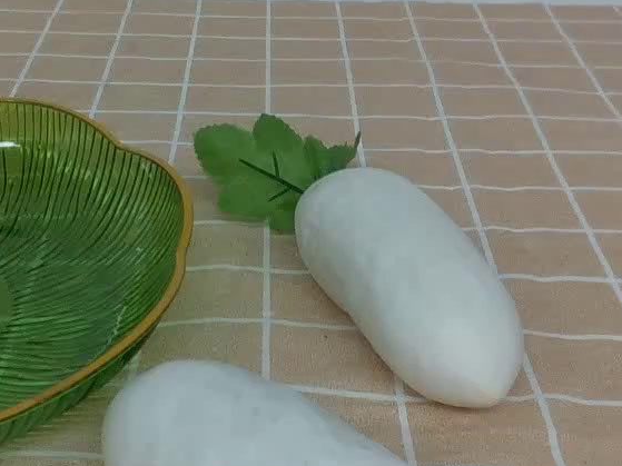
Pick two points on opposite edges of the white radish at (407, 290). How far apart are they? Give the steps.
Actual size ≈ 5.2 cm
Edges: (361, 330), (468, 239)
Apparent size = √((468 - 361)² + (330 - 239)²) = 140 px
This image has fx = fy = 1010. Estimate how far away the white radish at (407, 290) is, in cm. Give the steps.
Depth = focal length · actual size / apparent size = 1010 · 5.2 / 140 = 37.5 cm
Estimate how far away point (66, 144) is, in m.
0.45
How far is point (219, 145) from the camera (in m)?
0.47
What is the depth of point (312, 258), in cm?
40.1
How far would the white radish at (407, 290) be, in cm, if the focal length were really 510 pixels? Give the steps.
Depth = focal length · actual size / apparent size = 510 · 5.2 / 140 = 18.9 cm
